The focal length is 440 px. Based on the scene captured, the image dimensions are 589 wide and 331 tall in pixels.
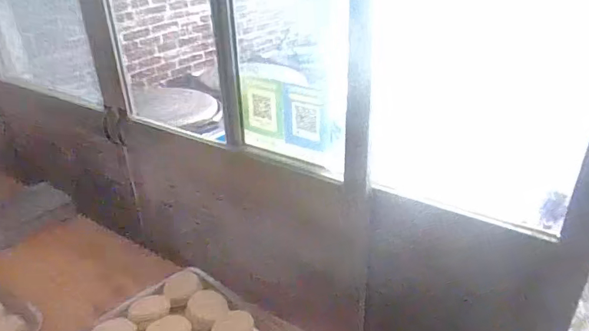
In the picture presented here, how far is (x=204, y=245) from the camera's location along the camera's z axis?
3.357ft

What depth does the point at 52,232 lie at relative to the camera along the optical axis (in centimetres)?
98.2

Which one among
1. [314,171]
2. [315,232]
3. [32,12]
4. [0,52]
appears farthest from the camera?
[32,12]

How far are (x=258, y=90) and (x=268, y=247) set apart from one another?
366 millimetres

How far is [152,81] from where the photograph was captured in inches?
94.99

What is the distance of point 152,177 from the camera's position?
1.083 m

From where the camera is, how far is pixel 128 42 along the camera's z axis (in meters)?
2.256

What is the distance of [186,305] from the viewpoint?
780mm

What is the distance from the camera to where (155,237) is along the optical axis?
1035 mm

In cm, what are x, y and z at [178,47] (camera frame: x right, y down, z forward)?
(-64.2, -65.5, 244.9)

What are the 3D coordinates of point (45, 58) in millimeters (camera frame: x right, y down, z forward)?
(-1088, -470, 1931)

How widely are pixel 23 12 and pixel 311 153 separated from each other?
165.4 cm

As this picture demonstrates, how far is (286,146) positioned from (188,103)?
4.926 ft

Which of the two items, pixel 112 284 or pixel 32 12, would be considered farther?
pixel 32 12

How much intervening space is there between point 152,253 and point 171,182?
0.611 feet

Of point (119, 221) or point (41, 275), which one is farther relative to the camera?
point (119, 221)

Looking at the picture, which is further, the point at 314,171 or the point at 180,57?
the point at 180,57

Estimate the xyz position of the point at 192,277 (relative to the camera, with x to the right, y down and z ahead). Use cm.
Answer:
(-19.1, 21.0, 83.2)

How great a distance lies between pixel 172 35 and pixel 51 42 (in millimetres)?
641

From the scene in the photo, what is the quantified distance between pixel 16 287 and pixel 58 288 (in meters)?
0.079

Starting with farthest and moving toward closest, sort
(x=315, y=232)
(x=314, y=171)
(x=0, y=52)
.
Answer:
1. (x=0, y=52)
2. (x=315, y=232)
3. (x=314, y=171)

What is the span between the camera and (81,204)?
1.055 m

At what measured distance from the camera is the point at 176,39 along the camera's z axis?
8.010 ft
